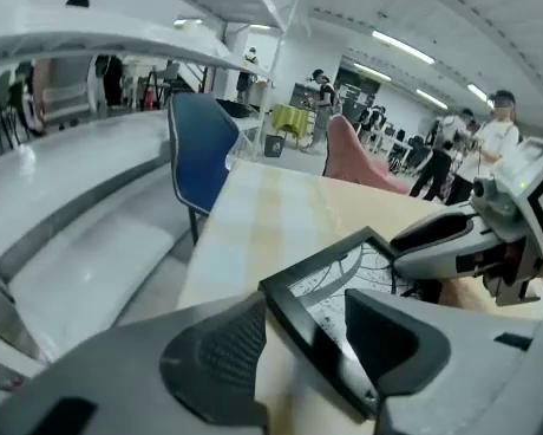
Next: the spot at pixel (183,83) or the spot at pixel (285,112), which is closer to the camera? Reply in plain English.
Comparing the spot at pixel (183,83) with the spot at pixel (285,112), the nearer to the camera is the spot at pixel (285,112).

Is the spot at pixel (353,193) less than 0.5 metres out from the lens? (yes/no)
Yes

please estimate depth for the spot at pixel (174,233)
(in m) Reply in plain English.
The distance from the camera to the spot at pixel (174,233) comes out to 1.115 metres.

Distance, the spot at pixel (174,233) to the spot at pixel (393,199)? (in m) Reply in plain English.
Measured in 3D, the distance from the spot at pixel (174,233) to the spot at pixel (393,199) is 1.195 metres.

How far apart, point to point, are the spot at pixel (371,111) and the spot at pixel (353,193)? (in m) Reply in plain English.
distance from the spot at pixel (371,111) to the spot at pixel (353,193) is roughly 4.404 metres

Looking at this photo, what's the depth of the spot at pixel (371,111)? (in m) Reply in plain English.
The spot at pixel (371,111) sits 3.314 metres from the camera.

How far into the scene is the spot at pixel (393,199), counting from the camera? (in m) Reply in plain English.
The depth of the spot at pixel (393,199) is 0.330 metres.

